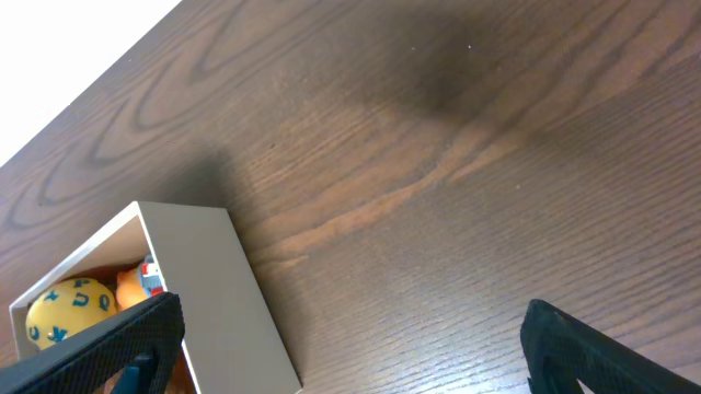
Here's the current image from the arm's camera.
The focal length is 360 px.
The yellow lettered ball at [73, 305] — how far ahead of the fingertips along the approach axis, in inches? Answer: About 6.2 inches
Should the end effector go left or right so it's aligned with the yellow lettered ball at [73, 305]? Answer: Left
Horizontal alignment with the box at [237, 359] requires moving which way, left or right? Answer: Left
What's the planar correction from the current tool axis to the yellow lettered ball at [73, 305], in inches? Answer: Left by 9.1 inches, then down by 5.3 inches
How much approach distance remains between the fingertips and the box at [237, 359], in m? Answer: About 0.116 metres
